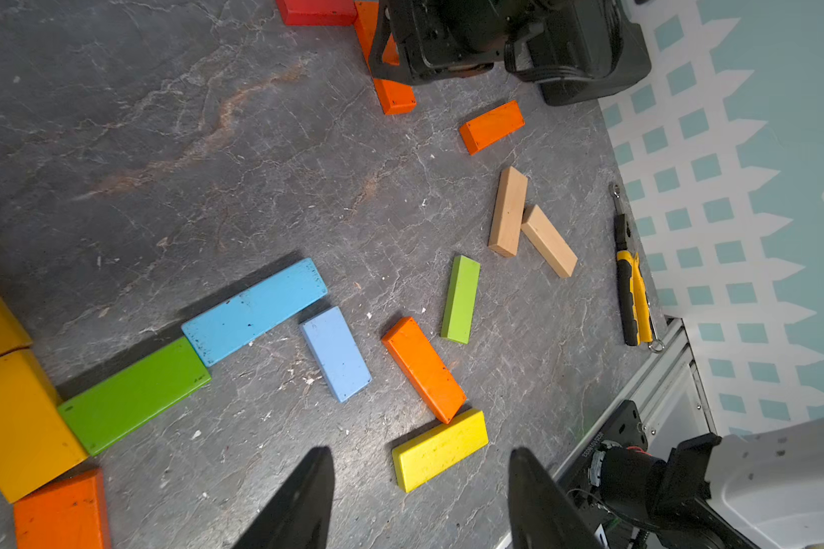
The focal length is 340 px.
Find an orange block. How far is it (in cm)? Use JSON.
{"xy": [409, 346], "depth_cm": 27.7}
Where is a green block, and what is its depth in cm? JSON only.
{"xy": [124, 401], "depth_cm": 18.0}
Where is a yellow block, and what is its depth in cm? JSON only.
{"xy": [26, 456], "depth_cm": 16.0}
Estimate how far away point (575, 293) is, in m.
0.425
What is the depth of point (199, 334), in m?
0.201
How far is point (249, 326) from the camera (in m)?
0.216
